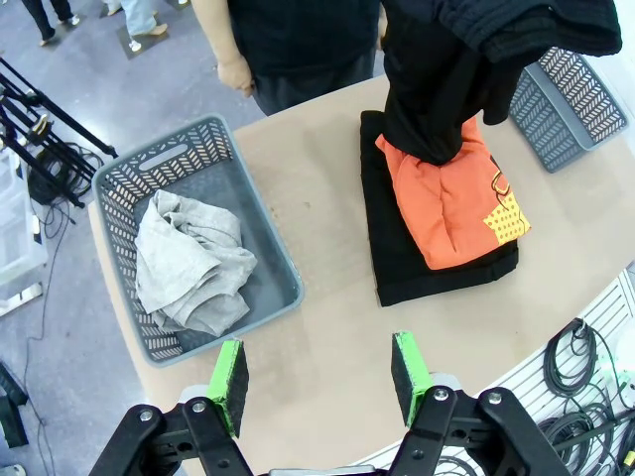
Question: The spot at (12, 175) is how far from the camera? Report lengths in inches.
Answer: 54.0 in.

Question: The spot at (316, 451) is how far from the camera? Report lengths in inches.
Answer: 19.2 in.

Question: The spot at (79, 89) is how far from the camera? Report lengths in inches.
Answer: 66.7 in.

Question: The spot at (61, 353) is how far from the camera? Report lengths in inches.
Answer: 51.8 in.

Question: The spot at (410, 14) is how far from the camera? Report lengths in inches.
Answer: 10.2 in.

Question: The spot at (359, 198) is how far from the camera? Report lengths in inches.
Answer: 23.2 in.

